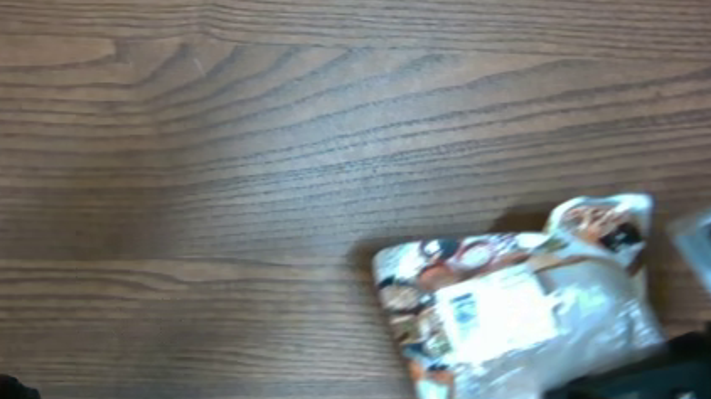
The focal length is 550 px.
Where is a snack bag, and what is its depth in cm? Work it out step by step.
Location: (518, 308)
Endpoints: (420, 397), (659, 334)
Span in pixels = √((659 - 420)² + (397 - 334)²) = 247 px
Physical span ≈ 12.3 cm
Depth = focal length · physical span / span in pixels = 550 · 12.3 / 247 = 27.4 cm
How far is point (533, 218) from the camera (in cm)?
32.8
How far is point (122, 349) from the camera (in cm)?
30.7
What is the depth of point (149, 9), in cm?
30.1
